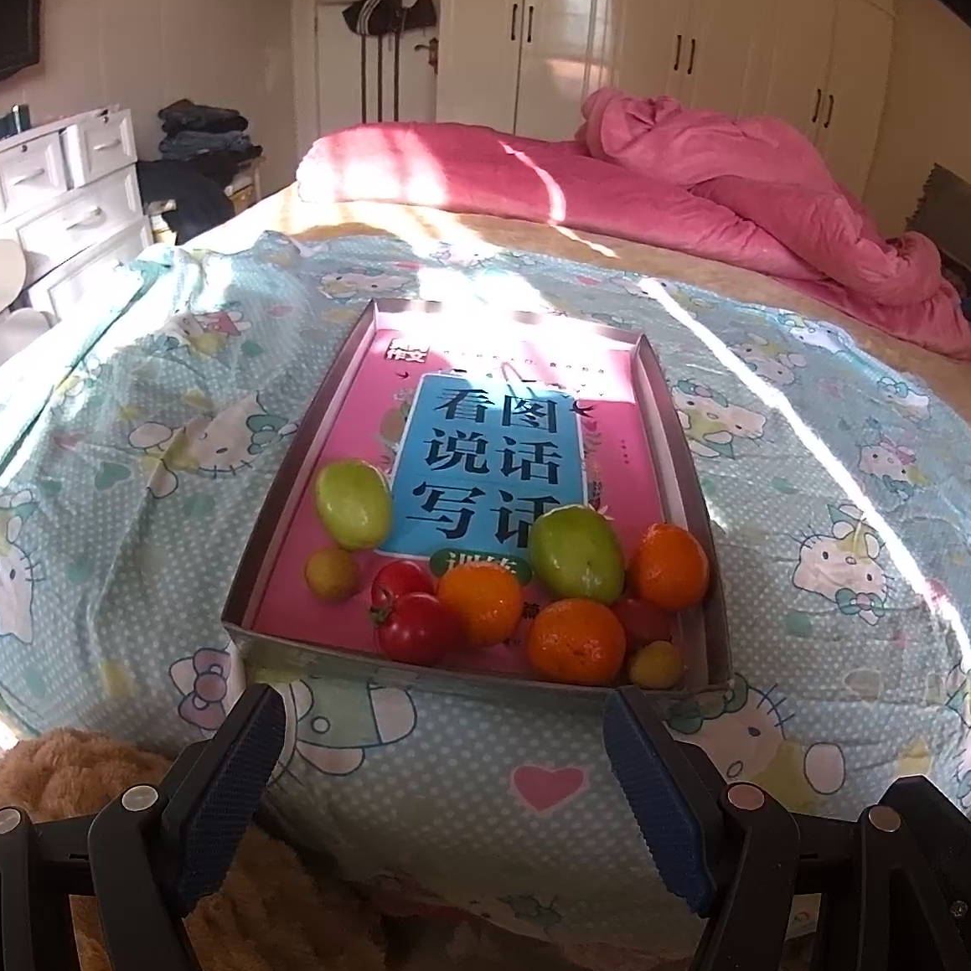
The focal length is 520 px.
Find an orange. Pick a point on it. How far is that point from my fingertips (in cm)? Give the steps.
Where the fingertips would meet: pixel (448, 690), depth ≈ 13.1 cm
Orange: pixel (577, 637), depth ≈ 20.0 cm
Forward = object depth − fingertip depth = 20.0 − 13.1 = 6.9 cm
Right of the fingertips ≈ 5.1 cm
Down from the fingertips ≈ -0.2 cm
Total distance = √(forward² + right² + down²) = √(6.9² + 5.1² + (-0.2)²) = 8.6 cm
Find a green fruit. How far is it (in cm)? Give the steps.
Pixel: (573, 543)
Opposite edges: (529, 555), (622, 555)
Size in pixels = 622 − 529 = 93 px
Real size ≈ 4.3 cm
Depth = focal length × real size ÷ size in pixels = 520 × 4.3 ÷ 93 = 24.0 cm
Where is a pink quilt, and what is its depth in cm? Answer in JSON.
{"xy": [735, 191], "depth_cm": 65.0}
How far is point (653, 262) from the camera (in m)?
0.583
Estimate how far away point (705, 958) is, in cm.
4.3
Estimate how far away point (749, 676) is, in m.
0.232
